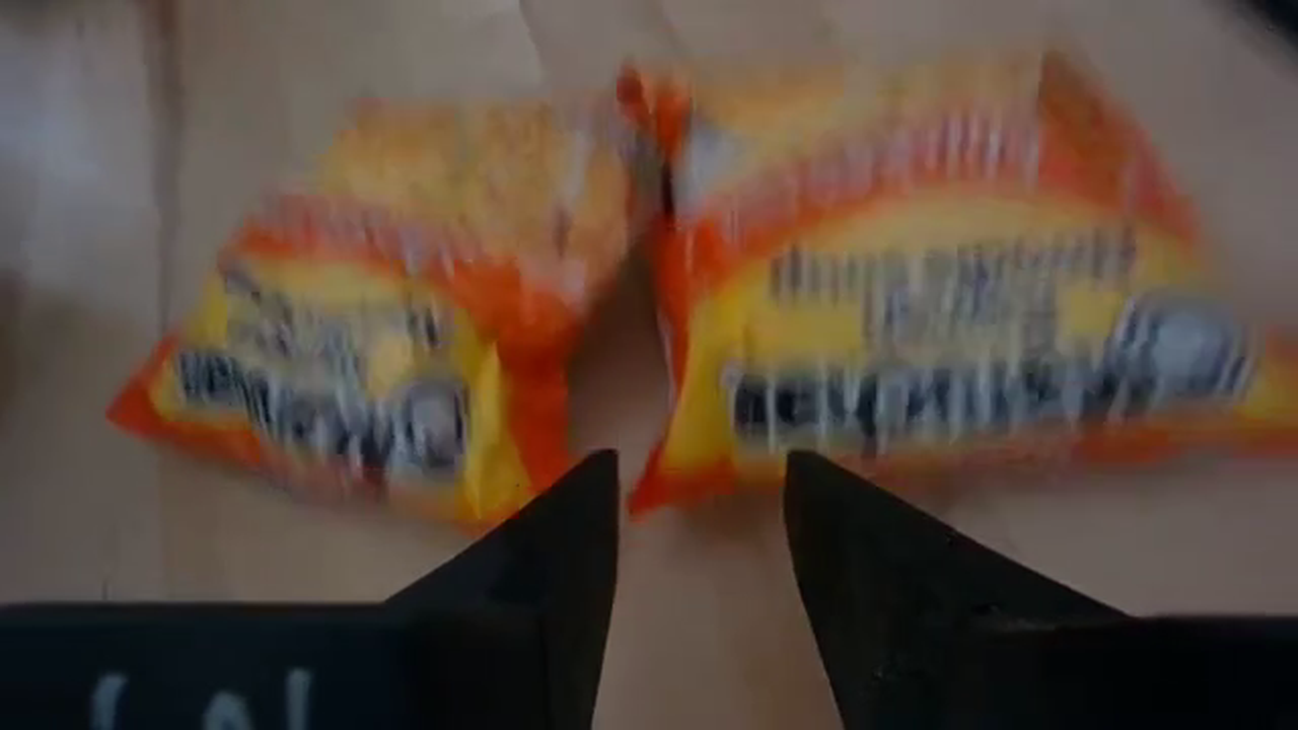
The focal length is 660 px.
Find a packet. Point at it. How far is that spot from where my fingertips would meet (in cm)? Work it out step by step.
Where the fingertips would meet: pixel (715, 486), depth ~ 11.0 cm
Packet: pixel (940, 303), depth ~ 12.6 cm
Forward = object depth - fingertip depth = 12.6 - 11.0 = 1.6 cm
Right of the fingertips ~ 4.5 cm
Down from the fingertips ~ -3.2 cm
Total distance = sqrt(forward**2 + right**2 + down**2) = sqrt(1.6**2 + 4.5**2 + (-3.2)**2) = 5.7 cm
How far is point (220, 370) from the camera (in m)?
0.15
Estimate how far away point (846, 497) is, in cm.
8.5
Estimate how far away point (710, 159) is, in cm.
14.4
